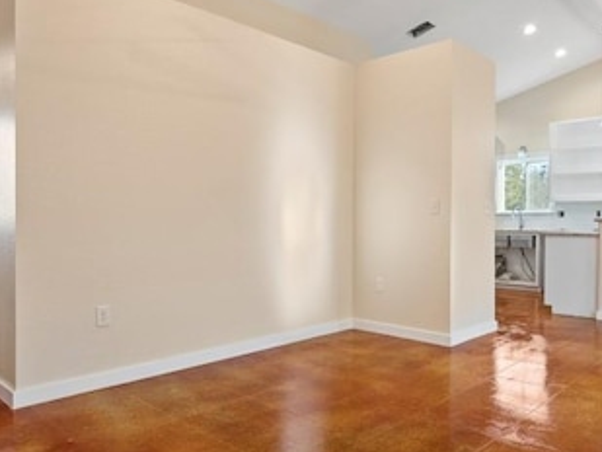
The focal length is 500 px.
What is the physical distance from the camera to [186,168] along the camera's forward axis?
383 centimetres

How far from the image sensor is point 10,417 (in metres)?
2.97

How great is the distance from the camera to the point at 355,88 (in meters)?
5.05

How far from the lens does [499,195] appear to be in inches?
340

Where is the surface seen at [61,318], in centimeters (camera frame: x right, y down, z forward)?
(-144, 57, 327)

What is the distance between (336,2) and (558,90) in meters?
4.61

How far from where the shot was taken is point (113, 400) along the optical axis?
10.5 feet

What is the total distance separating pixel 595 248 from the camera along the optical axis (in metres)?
5.45

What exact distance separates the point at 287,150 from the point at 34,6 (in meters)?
2.04

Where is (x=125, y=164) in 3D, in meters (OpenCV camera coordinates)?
(-1.14, -0.41, 3.53)

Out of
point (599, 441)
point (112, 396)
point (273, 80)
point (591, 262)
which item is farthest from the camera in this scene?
point (591, 262)

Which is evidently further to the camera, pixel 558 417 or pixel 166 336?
pixel 166 336

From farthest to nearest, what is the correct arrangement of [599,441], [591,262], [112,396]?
[591,262], [112,396], [599,441]

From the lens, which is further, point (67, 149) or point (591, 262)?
point (591, 262)

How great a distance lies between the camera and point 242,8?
191 inches

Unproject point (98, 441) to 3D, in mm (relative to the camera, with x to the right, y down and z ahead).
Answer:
(-988, 1077, 2619)

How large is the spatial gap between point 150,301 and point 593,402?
2.98 meters

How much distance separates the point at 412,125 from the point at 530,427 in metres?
2.86

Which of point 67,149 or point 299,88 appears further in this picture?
point 299,88

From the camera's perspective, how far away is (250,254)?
13.8 ft

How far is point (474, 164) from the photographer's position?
4.54 m

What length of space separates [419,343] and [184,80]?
2.89 m

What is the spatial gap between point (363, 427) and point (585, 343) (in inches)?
108
